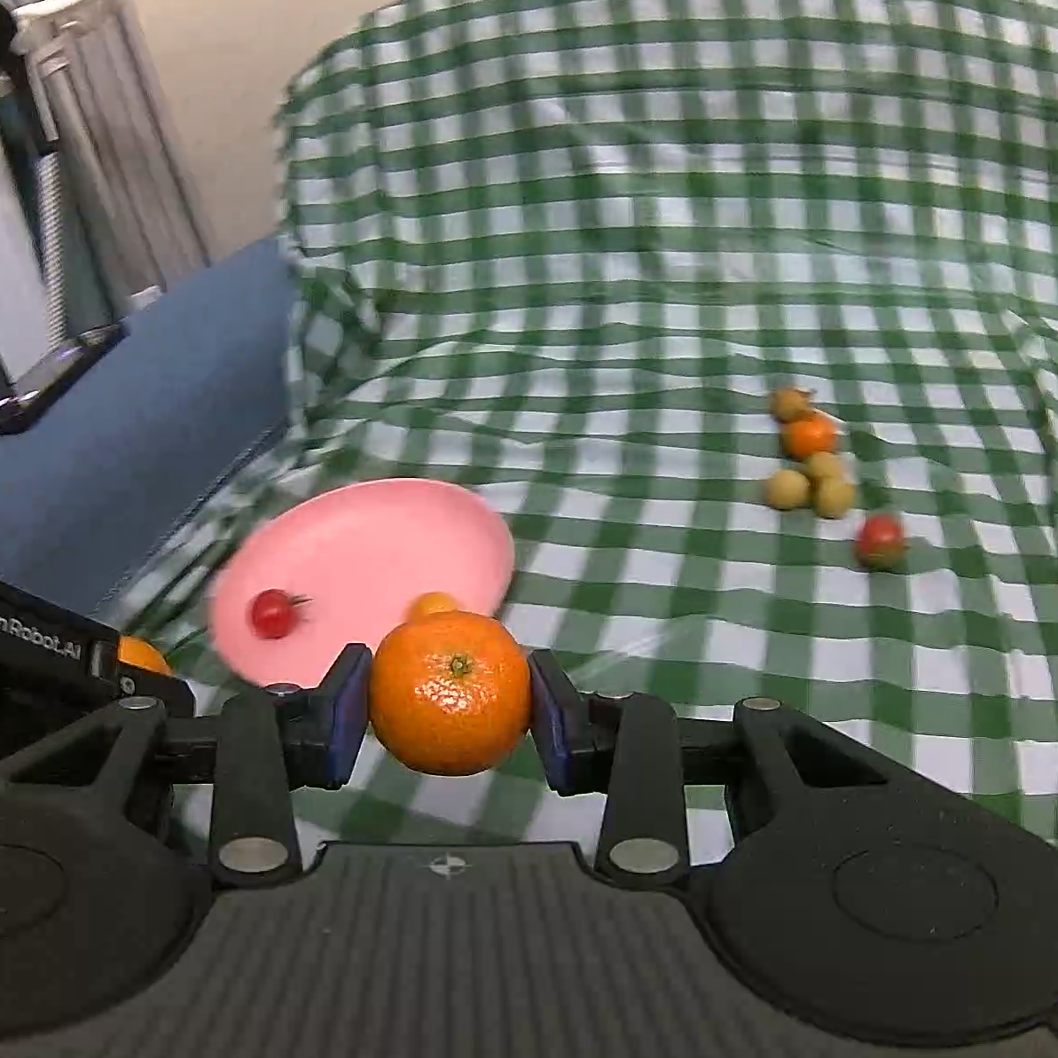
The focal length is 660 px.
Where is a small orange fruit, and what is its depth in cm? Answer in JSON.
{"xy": [450, 687], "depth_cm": 12.2}
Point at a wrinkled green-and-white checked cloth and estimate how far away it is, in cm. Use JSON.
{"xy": [598, 195], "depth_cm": 63.0}
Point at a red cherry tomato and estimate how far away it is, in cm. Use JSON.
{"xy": [272, 607], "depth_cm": 41.0}
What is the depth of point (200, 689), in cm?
39.1
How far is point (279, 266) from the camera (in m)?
0.65
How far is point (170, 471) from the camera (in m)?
0.49
